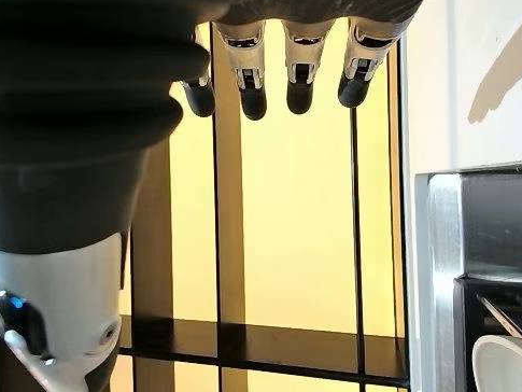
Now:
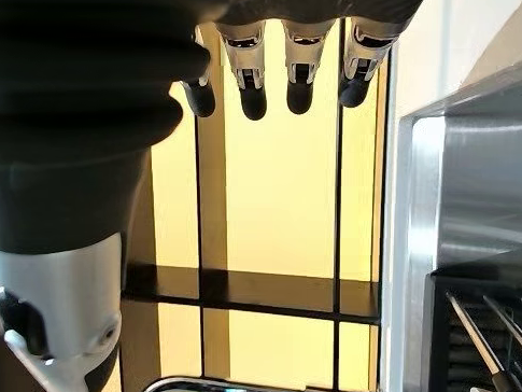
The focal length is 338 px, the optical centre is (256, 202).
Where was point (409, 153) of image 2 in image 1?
[427, 206]
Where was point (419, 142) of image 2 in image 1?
[436, 195]
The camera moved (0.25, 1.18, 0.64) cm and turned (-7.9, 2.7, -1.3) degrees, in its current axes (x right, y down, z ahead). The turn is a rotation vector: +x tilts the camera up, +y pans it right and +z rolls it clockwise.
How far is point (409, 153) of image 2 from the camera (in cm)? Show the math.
Same point in image 1: (427, 206)
Lens distortion: small
With the camera's turn undone = (427, 206) rotated by (7.9, -2.7, 1.3) degrees = (409, 163)
Shift in y = 163 - 153 = 10 px
Pixels from centre = 163 - 202 = -39 px
Depth = (focal length * move down - pixels from centre * move ahead) / shift = (338 * 1.18 - (-39) * 0.64) / 10 = (398.84 - (-24.96)) / 10 = 423.8 / 10 = 42.4 cm
